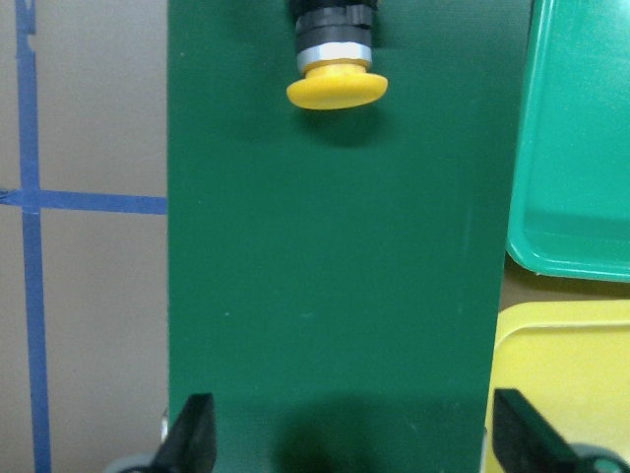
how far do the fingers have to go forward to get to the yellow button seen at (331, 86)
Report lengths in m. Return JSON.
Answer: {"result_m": 0.016}
